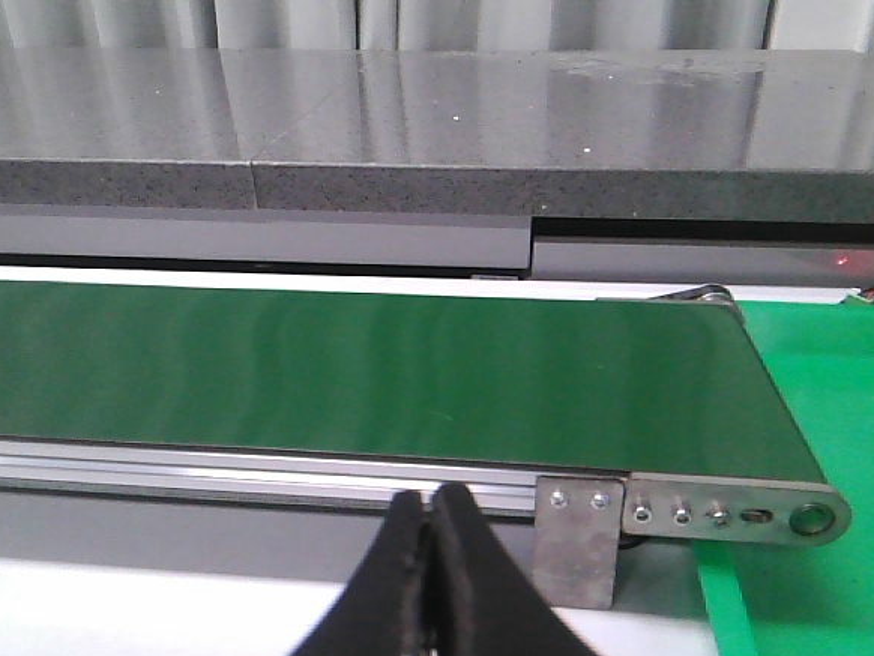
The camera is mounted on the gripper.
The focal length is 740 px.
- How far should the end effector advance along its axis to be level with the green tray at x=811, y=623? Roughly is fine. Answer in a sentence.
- To be level with the green tray at x=811, y=623, the gripper must still advance 149 millimetres.
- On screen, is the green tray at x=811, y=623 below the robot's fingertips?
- Yes.
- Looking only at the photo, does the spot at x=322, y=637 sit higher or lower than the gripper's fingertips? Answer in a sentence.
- The spot at x=322, y=637 is lower in the photo.
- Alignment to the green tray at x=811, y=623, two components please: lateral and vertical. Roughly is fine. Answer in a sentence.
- Lining the jaws up with the green tray at x=811, y=623 requires a translation of 154 millimetres right and 144 millimetres down.
